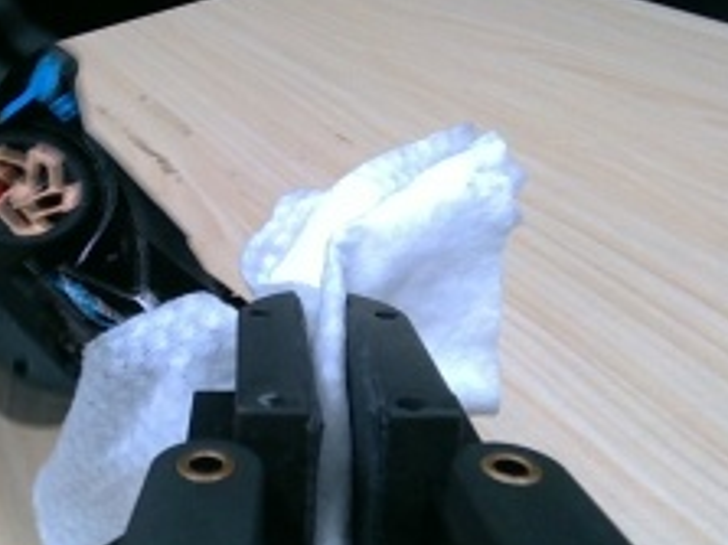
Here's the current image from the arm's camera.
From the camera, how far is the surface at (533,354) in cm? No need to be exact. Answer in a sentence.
The distance from the camera to the surface at (533,354) is 24 cm.
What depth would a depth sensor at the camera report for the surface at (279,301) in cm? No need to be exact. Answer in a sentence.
The surface at (279,301) has a depth from the camera of 10 cm.
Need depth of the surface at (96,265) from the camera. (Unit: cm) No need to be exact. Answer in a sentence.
The camera's distance to the surface at (96,265) comes out to 15 cm.
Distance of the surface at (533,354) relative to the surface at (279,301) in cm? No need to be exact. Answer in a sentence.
Measured in 3D, the distance from the surface at (279,301) to the surface at (533,354) is 16 cm.
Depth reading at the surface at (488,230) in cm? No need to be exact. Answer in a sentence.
The surface at (488,230) sits 12 cm from the camera.
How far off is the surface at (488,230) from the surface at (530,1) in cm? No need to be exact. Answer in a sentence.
The distance of the surface at (530,1) from the surface at (488,230) is about 43 cm.
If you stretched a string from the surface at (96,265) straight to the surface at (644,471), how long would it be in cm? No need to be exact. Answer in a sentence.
Taking depth into account, the surface at (96,265) and the surface at (644,471) are 16 cm apart.
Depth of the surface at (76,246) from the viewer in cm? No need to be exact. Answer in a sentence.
Along the camera's viewing axis, the surface at (76,246) is 15 cm out.
